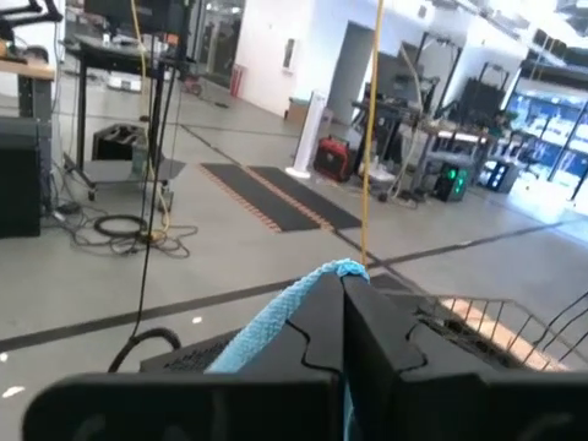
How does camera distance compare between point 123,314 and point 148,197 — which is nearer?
point 123,314

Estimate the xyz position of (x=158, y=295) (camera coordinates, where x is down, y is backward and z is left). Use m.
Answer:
(0.358, -1.894, 0.641)

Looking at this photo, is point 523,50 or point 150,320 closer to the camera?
point 150,320

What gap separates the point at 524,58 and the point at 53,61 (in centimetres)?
542.8

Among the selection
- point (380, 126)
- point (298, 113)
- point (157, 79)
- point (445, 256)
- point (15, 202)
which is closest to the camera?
point (15, 202)

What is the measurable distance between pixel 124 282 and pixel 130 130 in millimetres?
1754

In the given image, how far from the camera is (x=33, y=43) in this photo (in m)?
2.278

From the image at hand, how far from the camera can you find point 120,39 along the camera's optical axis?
2603mm

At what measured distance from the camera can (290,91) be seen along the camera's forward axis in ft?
20.686

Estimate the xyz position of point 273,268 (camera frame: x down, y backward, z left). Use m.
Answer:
(0.290, -2.380, 0.119)

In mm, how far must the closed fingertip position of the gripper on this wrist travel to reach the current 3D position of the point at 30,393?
1533

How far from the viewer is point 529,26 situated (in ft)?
16.663

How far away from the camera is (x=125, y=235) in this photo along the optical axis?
2.286 meters

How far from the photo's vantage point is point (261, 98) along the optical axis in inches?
257.31

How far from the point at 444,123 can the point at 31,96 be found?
3826mm

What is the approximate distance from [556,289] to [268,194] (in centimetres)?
251.6

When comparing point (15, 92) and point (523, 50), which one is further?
point (523, 50)

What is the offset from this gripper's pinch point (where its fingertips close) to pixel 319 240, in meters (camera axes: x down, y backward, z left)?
(0.128, -2.793, -0.173)

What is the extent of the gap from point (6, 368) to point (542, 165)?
19.120ft

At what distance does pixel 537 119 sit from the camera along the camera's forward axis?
5.051 meters

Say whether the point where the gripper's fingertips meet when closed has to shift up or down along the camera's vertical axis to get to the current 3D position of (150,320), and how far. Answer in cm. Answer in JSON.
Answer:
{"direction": "down", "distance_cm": 41.1}

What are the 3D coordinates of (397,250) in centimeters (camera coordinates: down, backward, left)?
(23.7, -310.8, -81.9)

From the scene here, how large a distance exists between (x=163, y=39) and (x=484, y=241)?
10.678 feet

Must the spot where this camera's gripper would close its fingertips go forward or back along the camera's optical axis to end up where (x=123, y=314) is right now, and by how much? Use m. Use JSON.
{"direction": "forward", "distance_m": 1.602}

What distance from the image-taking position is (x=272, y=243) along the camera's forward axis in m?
2.683

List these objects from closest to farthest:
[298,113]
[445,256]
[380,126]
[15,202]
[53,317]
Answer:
[53,317] → [15,202] → [445,256] → [380,126] → [298,113]

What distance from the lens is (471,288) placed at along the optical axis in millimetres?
2793
